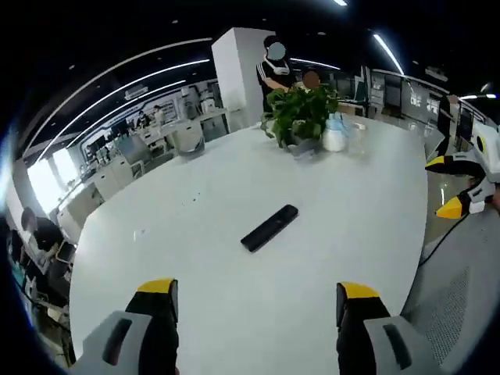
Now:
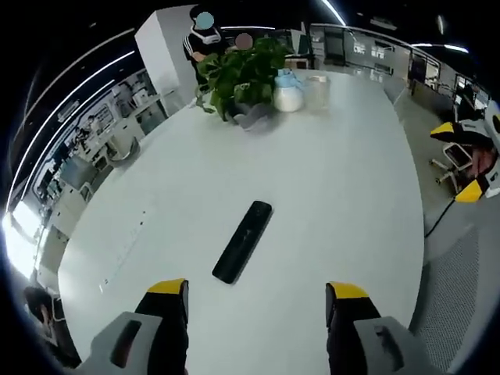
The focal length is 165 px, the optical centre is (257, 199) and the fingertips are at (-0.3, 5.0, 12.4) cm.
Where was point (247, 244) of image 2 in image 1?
[273, 229]
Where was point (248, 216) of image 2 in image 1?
[280, 212]
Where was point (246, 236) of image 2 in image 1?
[274, 224]
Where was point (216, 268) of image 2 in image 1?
[244, 238]
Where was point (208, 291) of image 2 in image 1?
[232, 254]
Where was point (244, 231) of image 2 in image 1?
[273, 220]
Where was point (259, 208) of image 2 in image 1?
[289, 209]
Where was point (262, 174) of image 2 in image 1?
[298, 190]
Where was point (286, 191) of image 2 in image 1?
[314, 205]
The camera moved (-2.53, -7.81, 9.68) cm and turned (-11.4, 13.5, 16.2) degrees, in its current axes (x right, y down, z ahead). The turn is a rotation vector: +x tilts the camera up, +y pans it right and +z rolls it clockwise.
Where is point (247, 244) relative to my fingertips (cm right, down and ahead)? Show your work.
In image 1: (273, 229)
Lens distortion: small
With the camera's turn undone = (273, 229) rotated by (11.4, -13.5, -16.2) degrees = (237, 196)
Disparity in y = 196 − 244 = -48 px
Pixels from centre = 196 − 199 = -3 px
Depth = (focal length × move down − pixels from centre × move ahead) ÷ disparity = (165 × (-7.81) − (-3) × 9.68) ÷ (-48) = (-1288.65 − (-29.04)) ÷ (-48) = -1259.61 ÷ (-48) = 26.2 cm
Right of the camera ≈ -1.7 cm
Down from the camera ≈ 7.3 cm
Offset = (right, down, depth) − fingertips = (-1.7, 7.3, 26.2) − (-0.3, 5.0, 12.4) = (-1.4, 2.3, 13.8) cm
Between the fingers? no
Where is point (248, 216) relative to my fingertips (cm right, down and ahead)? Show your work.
In image 1: (280, 212)
Lens distortion: small
With the camera's turn undone = (280, 212) rotated by (11.4, -13.5, -16.2) degrees = (239, 178)
Disparity in y = 178 − 216 = -38 px
Pixels from centre = 178 − 199 = -21 px
Depth = (focal length × move down − pixels from centre × move ahead) ÷ disparity = (165 × (-7.81) − (-21) × 9.68) ÷ (-38) = (-1288.65 − (-203.28)) ÷ (-38) = -1085.37 ÷ (-38) = 28.6 cm
Right of the camera = (x − centre x) × depth ÷ focal length = (248 − 257) × 28.6 ÷ 165 = -1.6 cm
Down from the camera = (y − centre y) × depth ÷ focal length = (216 − 199) × 28.6 ÷ 165 = 2.9 cm
Offset = (right, down, depth) − fingertips = (-1.6, 2.9, 28.6) − (-0.3, 5.0, 12.4) = (-1.3, -2.1, 16.2) cm
Between the fingers? no
